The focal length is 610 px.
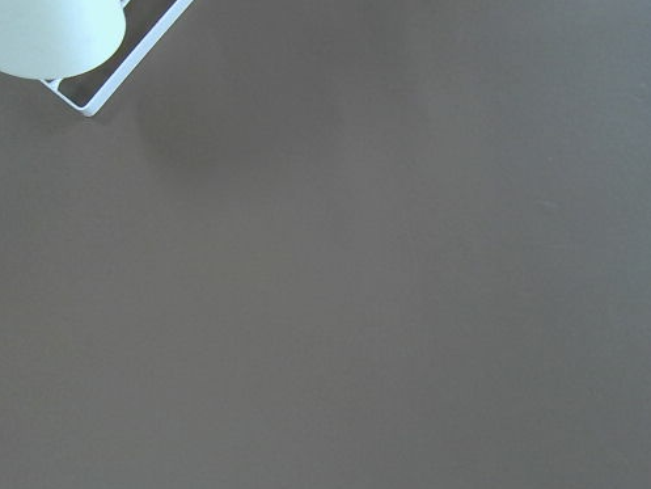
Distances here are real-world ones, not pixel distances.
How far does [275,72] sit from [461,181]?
11.2 cm

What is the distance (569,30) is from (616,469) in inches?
9.07

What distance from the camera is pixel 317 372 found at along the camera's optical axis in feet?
1.004

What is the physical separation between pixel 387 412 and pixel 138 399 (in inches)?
4.91

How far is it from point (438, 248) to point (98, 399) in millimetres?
187

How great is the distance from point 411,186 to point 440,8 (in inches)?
3.82

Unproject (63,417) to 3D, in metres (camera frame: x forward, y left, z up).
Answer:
(0.306, 0.131, -0.086)

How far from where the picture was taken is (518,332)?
311mm

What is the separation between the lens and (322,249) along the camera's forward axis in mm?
310

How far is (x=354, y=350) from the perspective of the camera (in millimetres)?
307

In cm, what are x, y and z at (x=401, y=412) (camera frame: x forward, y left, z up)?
(30.6, -3.8, -8.4)

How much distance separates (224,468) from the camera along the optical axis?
0.304m

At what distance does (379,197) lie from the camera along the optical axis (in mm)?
312

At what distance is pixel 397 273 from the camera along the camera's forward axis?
0.309m

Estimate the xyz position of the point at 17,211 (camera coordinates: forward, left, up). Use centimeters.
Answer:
(31.1, 15.6, 1.7)

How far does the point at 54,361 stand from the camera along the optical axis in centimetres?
30.7

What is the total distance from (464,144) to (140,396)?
8.20 inches

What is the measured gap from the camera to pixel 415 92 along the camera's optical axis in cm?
31.7
